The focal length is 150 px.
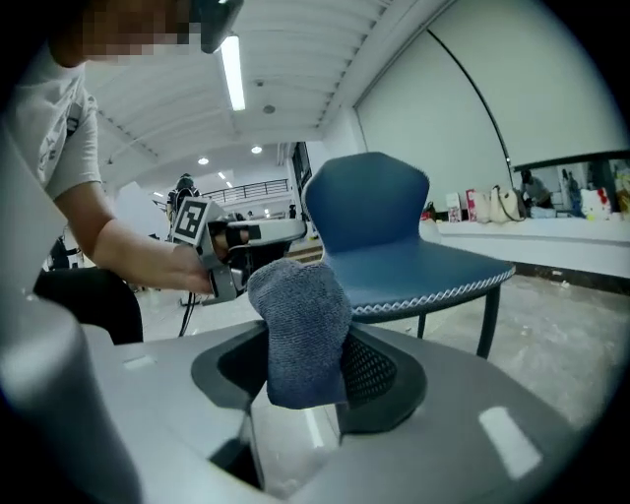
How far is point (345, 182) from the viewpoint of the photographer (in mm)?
544

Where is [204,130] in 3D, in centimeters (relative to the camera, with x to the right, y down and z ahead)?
(-217.4, -239.7, 206.8)

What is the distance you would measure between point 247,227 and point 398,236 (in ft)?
1.656

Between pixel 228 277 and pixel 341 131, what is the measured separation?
316.5cm

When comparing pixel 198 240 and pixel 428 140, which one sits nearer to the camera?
pixel 198 240

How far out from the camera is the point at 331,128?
258.3 centimetres

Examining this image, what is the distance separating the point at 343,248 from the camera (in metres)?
0.543

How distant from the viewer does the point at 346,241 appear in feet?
1.769

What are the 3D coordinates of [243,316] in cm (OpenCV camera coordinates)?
(-53.0, 50.1, 101.4)

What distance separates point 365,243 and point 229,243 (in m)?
0.452

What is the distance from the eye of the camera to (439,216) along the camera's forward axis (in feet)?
4.441

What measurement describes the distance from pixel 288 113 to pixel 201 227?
11.402 ft

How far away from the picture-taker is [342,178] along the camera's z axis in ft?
1.802

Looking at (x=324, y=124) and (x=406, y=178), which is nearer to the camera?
(x=406, y=178)

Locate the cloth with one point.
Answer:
(294, 316)

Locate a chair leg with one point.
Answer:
(485,318)

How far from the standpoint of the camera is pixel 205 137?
7.453 ft

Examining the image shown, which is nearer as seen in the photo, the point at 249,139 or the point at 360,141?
the point at 360,141

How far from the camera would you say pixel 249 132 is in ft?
8.490
